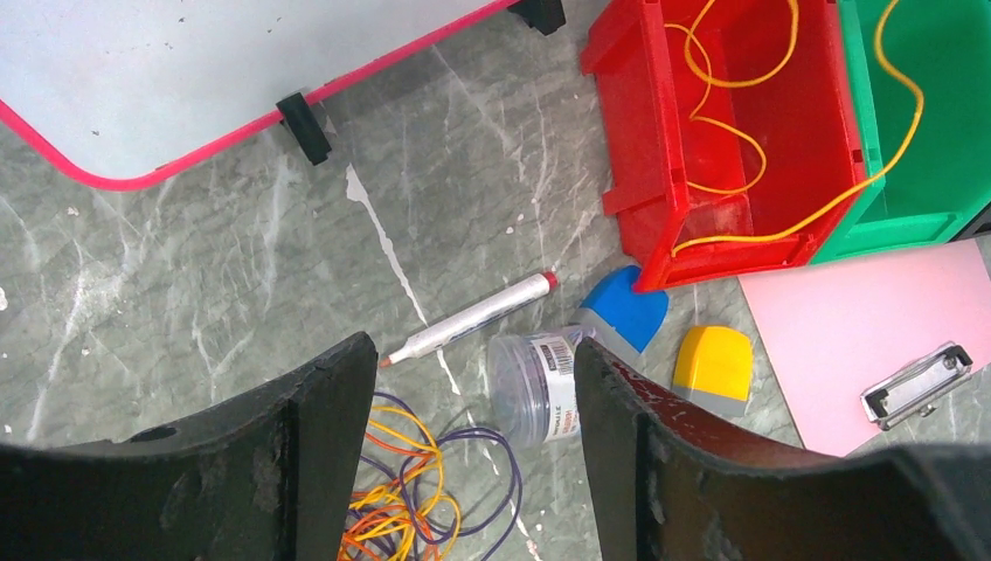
If the gripper stays where it is, which is farther from its fingertips, the whiteboard at (175, 70) or the green bin at (913, 229)? the green bin
If you use the whiteboard at (175, 70) as a reference, is the red bin at (638, 199) on the left or the right in the photo? right
Judging by the image, which way, down or up, should the whiteboard at (175, 70) go to reach the red bin at (638, 199)? down
